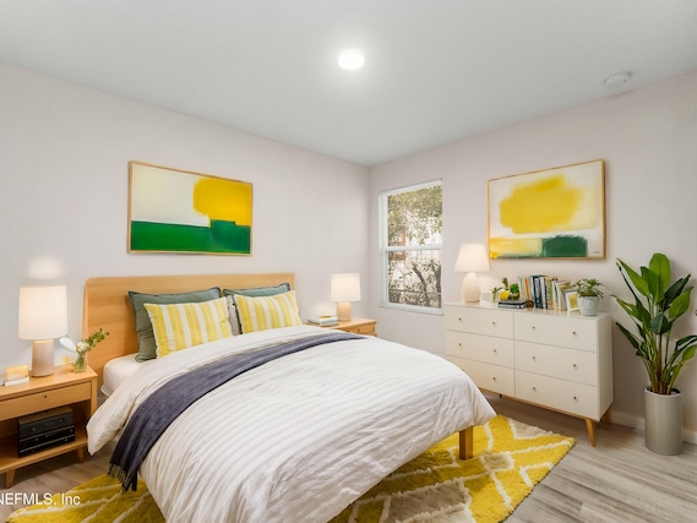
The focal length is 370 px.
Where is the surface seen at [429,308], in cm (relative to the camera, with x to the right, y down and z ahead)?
(90, 52, 416)

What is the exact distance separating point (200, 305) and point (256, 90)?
1605mm

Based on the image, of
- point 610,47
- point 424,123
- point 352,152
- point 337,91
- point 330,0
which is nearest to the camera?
point 330,0

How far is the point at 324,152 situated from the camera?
408 centimetres

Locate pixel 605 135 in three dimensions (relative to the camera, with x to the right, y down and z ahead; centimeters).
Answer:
(193, -95, 284)

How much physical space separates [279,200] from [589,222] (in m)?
2.70

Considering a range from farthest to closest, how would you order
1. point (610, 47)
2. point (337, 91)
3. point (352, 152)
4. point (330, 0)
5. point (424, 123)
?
point (352, 152) → point (424, 123) → point (337, 91) → point (610, 47) → point (330, 0)

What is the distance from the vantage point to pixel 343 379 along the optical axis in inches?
73.0

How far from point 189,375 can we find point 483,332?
2277mm

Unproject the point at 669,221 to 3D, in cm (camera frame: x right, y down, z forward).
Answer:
(216, -27, 257)

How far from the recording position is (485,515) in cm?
178

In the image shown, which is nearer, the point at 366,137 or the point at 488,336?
the point at 488,336

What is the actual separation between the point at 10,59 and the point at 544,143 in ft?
12.6

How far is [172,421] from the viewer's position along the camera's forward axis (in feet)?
5.08

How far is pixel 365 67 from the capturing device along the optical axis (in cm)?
234

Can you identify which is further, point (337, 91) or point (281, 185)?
point (281, 185)

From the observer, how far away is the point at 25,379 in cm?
207

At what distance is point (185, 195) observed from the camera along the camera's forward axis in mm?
3014

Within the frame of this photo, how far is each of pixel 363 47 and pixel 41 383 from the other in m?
2.65

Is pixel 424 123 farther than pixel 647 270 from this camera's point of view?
Yes

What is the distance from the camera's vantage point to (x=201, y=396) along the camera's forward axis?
5.41 ft

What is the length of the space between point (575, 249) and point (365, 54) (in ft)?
7.13

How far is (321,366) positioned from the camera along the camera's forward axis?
2.02 meters
